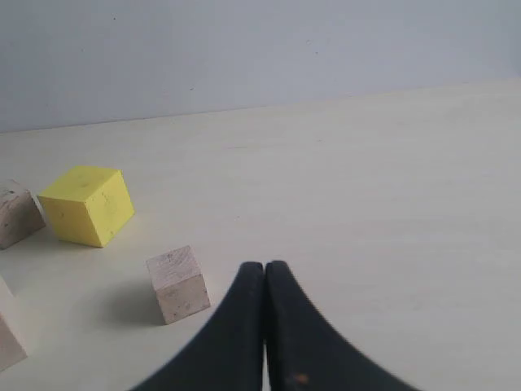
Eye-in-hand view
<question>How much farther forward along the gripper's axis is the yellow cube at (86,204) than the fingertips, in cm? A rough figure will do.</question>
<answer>26 cm more.</answer>
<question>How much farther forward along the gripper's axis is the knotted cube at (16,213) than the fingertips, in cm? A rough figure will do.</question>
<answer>30 cm more.</answer>
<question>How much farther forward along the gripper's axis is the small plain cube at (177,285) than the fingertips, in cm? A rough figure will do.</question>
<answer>17 cm more.</answer>
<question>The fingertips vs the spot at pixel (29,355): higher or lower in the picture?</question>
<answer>The fingertips are higher in the picture.</answer>
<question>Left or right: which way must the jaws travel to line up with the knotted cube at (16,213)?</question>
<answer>Should be left.</answer>
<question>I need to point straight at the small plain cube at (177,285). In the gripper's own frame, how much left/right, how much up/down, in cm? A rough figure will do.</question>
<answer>It's 6 cm left and 12 cm down in the gripper's frame.</answer>
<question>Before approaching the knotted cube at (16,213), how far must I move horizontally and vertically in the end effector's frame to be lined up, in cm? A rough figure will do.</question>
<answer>The sideways and vertical offset from the gripper's axis to the knotted cube at (16,213) is 26 cm left and 11 cm down.</answer>
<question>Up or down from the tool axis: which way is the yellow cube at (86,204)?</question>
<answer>To aim directly at the yellow cube at (86,204), the end effector must shift, in its own frame, down.</answer>
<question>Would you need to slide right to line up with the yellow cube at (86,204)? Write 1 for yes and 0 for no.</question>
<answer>0</answer>
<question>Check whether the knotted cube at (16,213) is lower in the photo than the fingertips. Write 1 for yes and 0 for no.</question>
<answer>0.</answer>
